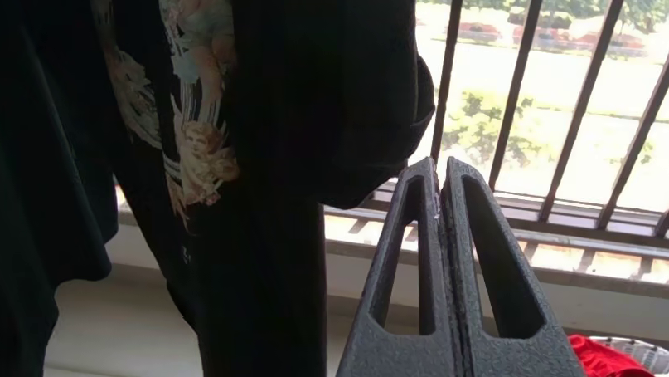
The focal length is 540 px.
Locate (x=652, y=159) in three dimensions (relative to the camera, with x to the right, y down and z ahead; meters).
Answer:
(0.641, -0.059, 1.036)

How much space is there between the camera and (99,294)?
4.528ft

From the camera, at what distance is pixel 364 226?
3.903 feet

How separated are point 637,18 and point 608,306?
616 mm

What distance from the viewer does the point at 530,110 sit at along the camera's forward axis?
1.015 m

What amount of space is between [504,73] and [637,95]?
0.813 ft

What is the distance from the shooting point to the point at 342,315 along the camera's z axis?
4.381 ft

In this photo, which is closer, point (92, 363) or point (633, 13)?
point (633, 13)

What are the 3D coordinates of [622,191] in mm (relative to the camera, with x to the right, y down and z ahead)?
(595, 5, 1067)

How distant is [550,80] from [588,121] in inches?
4.75

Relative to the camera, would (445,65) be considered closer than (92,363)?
Yes

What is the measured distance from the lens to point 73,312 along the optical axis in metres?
1.347

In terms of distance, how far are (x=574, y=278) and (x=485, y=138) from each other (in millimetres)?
352

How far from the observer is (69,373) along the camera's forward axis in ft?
4.084

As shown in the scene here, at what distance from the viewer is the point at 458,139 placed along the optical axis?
109.8cm

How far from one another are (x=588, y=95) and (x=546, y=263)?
36.5cm

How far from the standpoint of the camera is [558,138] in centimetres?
104.0

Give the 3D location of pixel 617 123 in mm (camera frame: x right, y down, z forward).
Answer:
(542, -126, 993)

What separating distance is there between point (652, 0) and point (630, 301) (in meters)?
0.629

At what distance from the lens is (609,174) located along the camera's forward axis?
107.7cm
